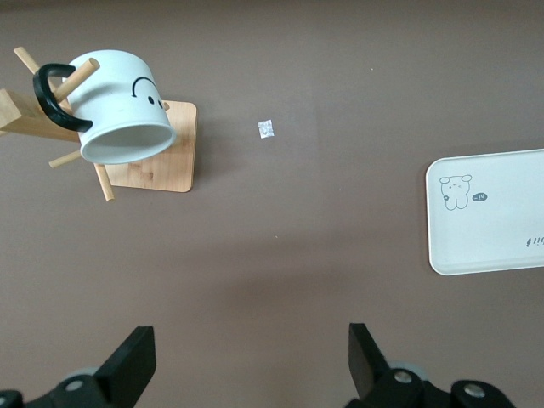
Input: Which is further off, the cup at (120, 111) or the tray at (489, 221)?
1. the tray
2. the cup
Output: 1
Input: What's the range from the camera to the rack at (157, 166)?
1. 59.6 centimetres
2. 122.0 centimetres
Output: 1
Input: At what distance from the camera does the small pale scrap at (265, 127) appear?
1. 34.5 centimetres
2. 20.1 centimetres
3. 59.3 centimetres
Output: 3
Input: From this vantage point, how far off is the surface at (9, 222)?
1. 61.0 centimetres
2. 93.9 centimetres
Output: 1
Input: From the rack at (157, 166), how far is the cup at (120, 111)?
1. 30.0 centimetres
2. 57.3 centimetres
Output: 1
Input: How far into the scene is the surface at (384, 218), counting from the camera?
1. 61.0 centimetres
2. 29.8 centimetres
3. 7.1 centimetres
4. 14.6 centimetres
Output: 1
